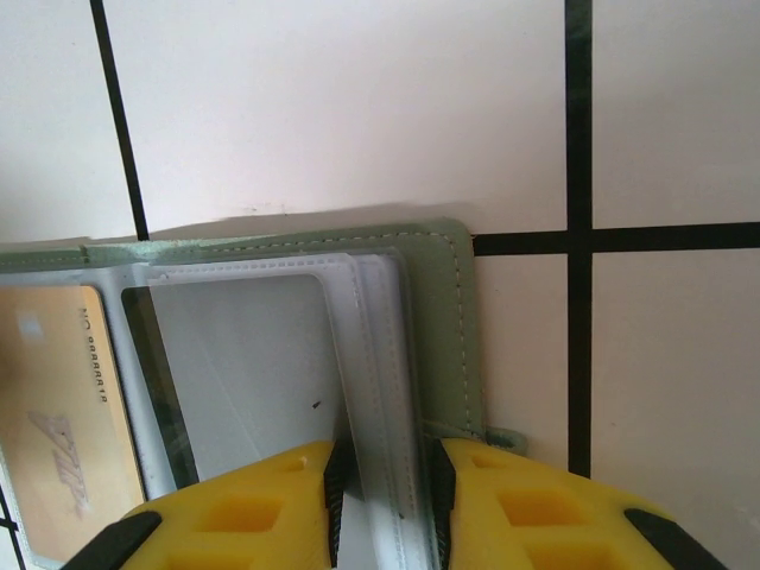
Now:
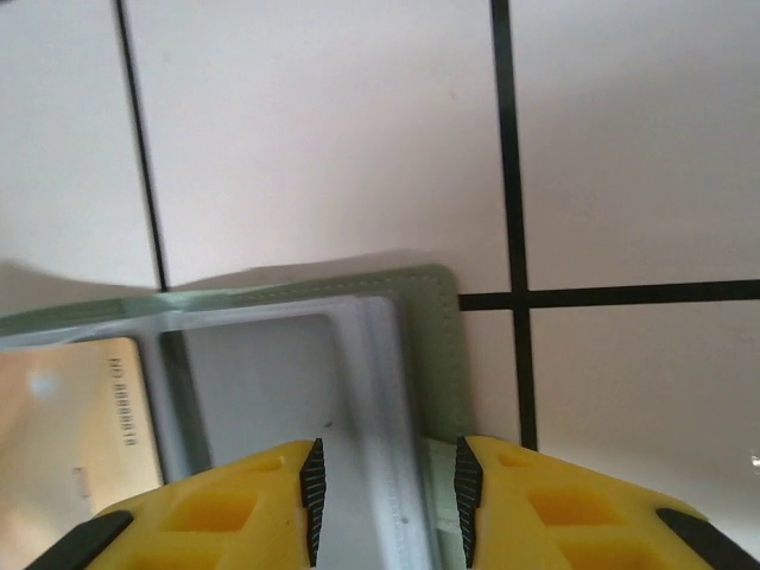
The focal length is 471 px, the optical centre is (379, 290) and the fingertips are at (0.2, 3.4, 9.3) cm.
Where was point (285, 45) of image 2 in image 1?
out of view
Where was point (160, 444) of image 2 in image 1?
[128, 406]
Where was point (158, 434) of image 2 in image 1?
[125, 394]
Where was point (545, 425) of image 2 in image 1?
[600, 401]
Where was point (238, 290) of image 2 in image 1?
[212, 241]
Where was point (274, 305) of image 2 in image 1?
[253, 262]
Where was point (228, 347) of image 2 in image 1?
[202, 309]
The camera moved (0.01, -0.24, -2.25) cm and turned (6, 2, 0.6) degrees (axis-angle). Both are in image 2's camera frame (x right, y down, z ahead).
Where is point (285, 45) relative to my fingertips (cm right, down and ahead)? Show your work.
In image 1: out of view, so can't triangulate
Depth ≈ 11.2 cm
Right of the camera = (x - centre x) · depth / focal length = (285 - 379) · 11.2 / 471 = -2.2 cm
Down from the camera = (y - centre y) · depth / focal length = (45 - 290) · 11.2 / 471 = -5.8 cm
Offset = (right, down, depth) - fingertips = (-2.2, -5.8, 11.2) - (0.2, 3.4, 9.3) = (-2.4, -9.2, 1.9) cm
Between the fingers? no
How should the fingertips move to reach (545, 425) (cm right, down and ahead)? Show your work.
In image 1: (600, 401)
Lens distortion: small
Corrected for the turn = (600, 401) rotated by (-6, -2, -0.6) degrees = (588, 450)
Shift in x = 588 - 545 = 43 px
Pixels from centre = 588 - 379 = 209 px
Depth = (focal length · move right - pixels from centre · move ahead) / shift = (471 · 0.01 - 209 · (-2.25)) / 43 = (4.71 - (-470.25)) / 43 = 474.96 / 43 = 11.0 cm
Right of the camera = (x - centre x) · depth / focal length = (545 - 379) · 11.0 / 471 = 3.9 cm
Down from the camera = (y - centre y) · depth / focal length = (425 - 290) · 11.0 / 471 = 3.2 cm
Offset = (right, down, depth) - fingertips = (3.9, 3.2, 11.0) - (0.2, 3.4, 9.3) = (3.7, -0.2, 1.7) cm
Between the fingers? no
